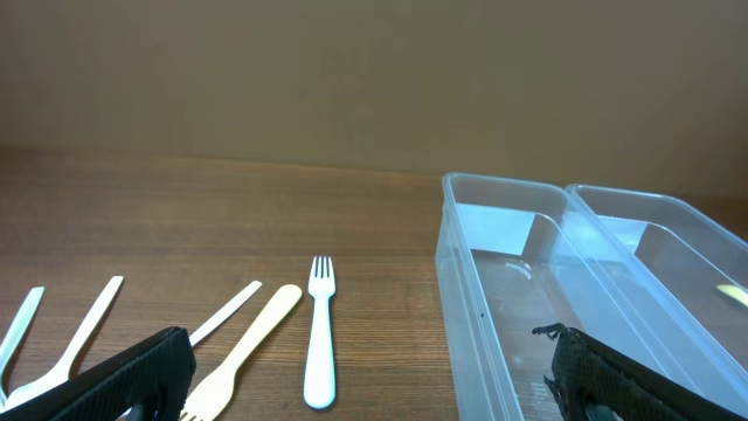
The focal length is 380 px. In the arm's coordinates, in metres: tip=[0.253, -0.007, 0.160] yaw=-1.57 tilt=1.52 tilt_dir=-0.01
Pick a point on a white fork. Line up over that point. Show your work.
White fork: at (320, 347)
Spot straight below the gripper: below the image
Gap right in the image ≈ -0.023 m
Gap up in the image ≈ 0.143 m
Image right, in the arm's axes = (cos(yaw), sin(yaw)) = (cos(-1.57), sin(-1.57)) = (0.001, -1.000)
Image up, in the arm's axes = (-sin(yaw), cos(yaw)) = (1.000, 0.001)
Move = gap right × image right + gap up × image up = -0.023 × (0.001, -1.000) + 0.143 × (1.000, 0.001) = (0.143, 0.023) m
New position = tip + move = (0.253, -0.007) + (0.143, 0.023) = (0.396, 0.016) m
Length of the move = √(0.143² + 0.023²) = 0.145 m
Lined up before moving (within 0.02 m)? 0.145 ≥ 0.02, so no
